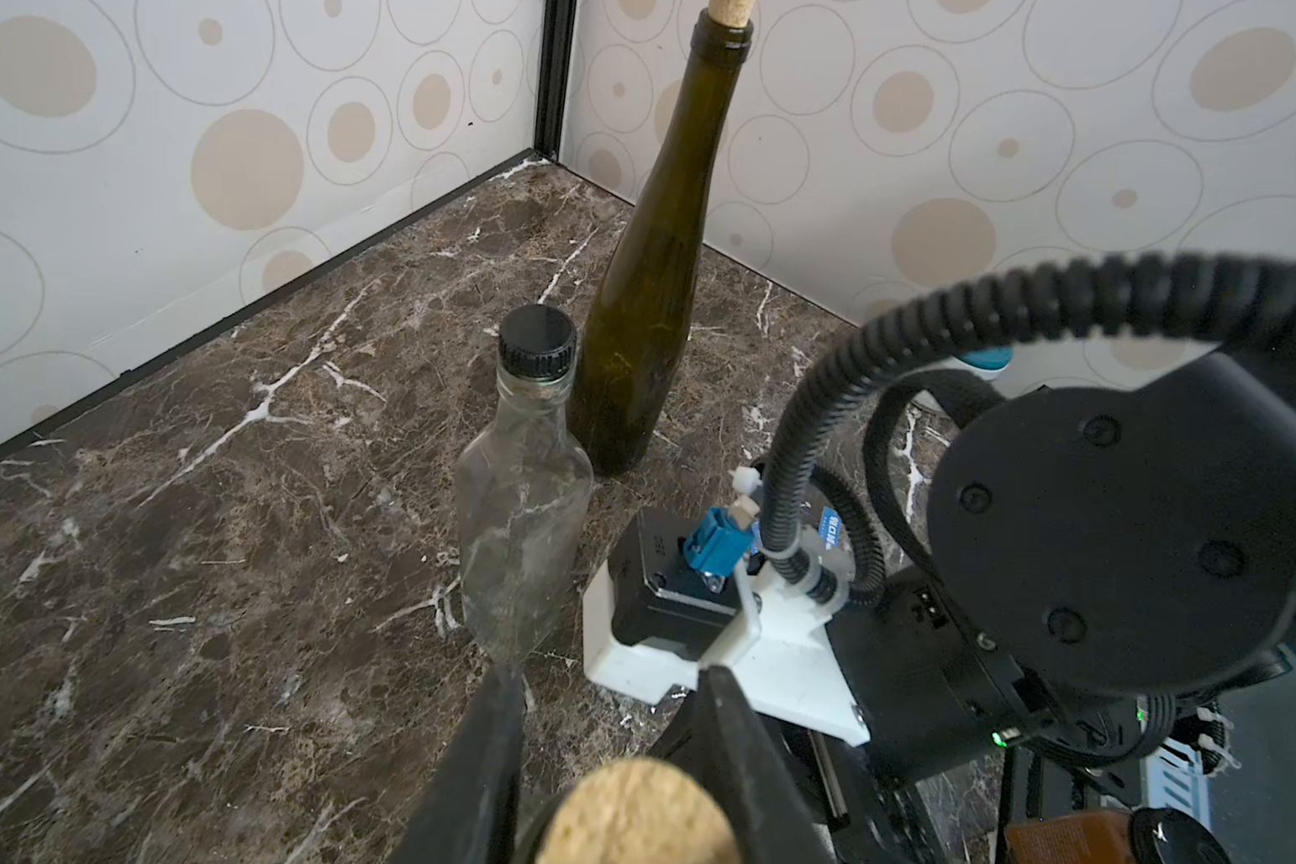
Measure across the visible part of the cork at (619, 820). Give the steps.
Physical size ≈ 2.1 cm
Endpoints: (551, 820), (728, 820)
Apparent size = 728 - 551 = 177 px
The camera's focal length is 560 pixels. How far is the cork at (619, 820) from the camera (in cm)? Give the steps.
Distance = focal length · physical size / apparent size = 560 · 2.1 / 177 = 6.6 cm
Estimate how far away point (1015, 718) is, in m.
0.17
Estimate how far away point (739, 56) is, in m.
0.28
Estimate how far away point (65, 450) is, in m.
0.42
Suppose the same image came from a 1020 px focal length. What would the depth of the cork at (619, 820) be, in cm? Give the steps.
Distance = focal length · physical size / apparent size = 1020 · 2.1 / 177 = 12.1 cm
